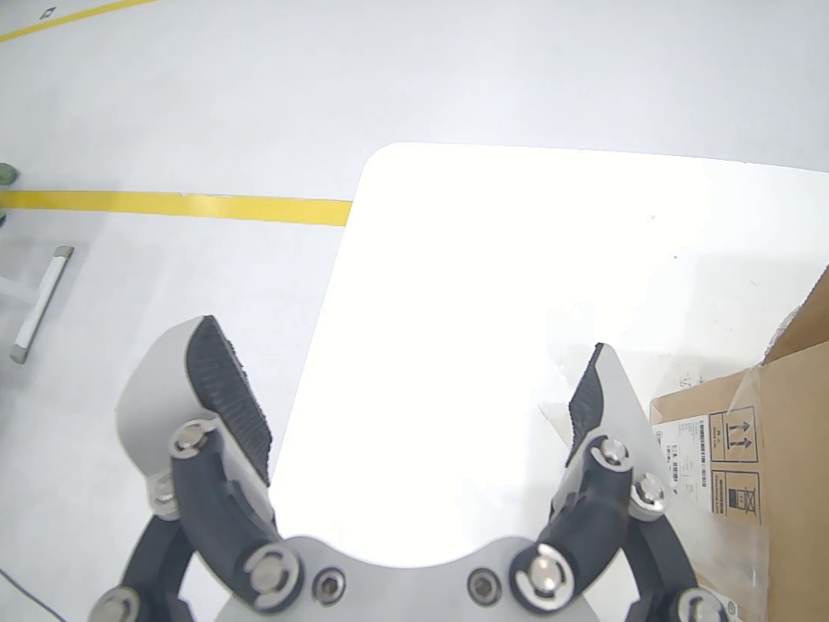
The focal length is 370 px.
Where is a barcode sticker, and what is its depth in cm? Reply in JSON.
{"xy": [681, 441], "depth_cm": 28.5}
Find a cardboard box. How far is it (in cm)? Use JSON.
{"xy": [776, 435], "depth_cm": 17.4}
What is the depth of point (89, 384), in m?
1.184
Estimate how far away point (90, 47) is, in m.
1.849
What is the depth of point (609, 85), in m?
1.236
